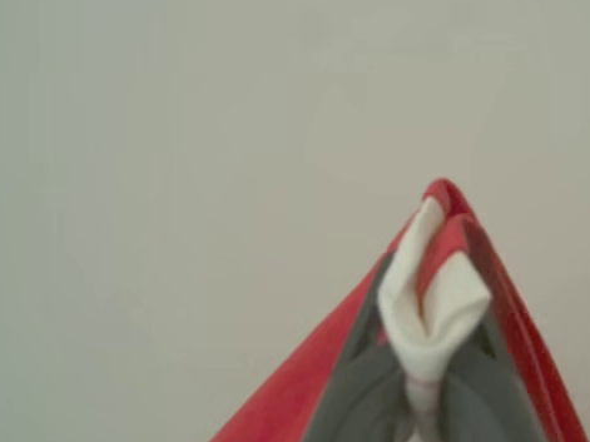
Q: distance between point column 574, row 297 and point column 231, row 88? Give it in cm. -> 24.6
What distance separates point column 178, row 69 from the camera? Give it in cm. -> 41.5
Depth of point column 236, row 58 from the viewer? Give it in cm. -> 40.0
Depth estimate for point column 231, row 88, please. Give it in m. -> 0.406
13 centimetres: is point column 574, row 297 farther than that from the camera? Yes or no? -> yes
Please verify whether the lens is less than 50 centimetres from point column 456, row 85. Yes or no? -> yes
